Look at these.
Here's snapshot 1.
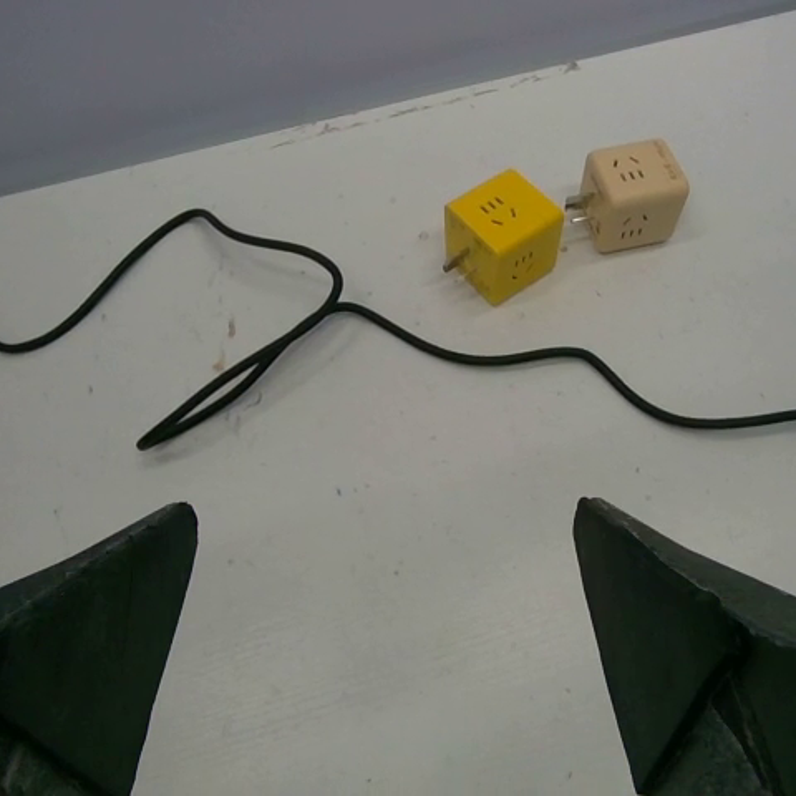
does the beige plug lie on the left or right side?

right

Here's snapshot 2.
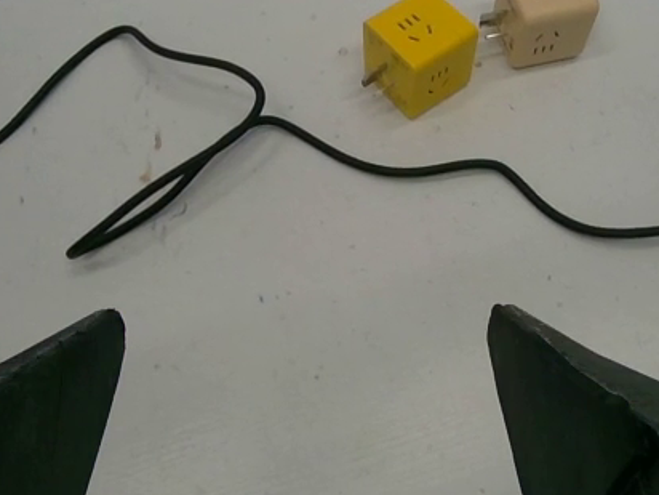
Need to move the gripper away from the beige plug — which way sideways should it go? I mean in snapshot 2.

left

